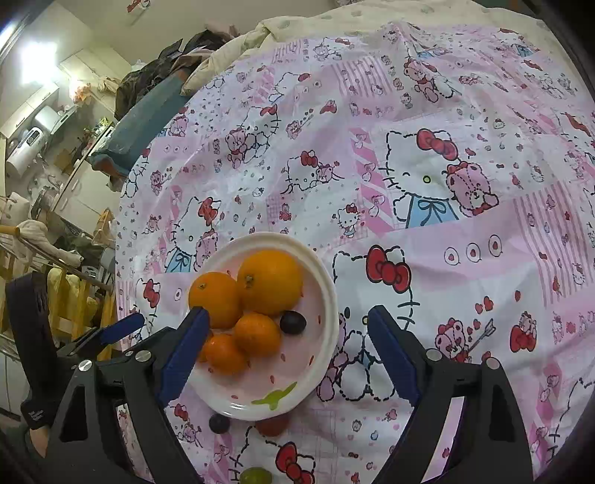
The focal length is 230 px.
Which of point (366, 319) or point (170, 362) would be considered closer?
point (170, 362)

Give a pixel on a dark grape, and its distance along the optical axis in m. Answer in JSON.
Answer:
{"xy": [219, 423], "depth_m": 0.183}

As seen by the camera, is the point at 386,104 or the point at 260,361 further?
the point at 386,104

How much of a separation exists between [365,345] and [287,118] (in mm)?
344

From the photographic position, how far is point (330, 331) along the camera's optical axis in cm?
17.5

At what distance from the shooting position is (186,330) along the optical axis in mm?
89

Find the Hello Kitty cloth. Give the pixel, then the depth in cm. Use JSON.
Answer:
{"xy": [446, 168], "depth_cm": 18.2}

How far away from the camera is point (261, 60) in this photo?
1.539ft

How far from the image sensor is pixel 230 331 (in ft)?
0.758

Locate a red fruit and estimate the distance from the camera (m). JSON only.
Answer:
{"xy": [273, 424], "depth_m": 0.167}

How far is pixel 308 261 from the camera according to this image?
0.706 feet

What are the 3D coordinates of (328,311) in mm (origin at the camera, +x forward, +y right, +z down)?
(187, 33, 53)

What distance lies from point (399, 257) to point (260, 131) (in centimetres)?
29.6

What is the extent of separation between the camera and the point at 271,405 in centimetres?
16.7

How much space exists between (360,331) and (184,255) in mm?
262

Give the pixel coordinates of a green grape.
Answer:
(256, 475)

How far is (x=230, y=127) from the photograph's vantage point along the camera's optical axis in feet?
1.185

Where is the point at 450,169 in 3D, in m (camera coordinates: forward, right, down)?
(0.179, 0.163, -0.079)

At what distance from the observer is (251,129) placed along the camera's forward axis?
345 mm

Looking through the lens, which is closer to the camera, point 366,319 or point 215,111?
point 366,319

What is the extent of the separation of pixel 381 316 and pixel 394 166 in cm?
18.6
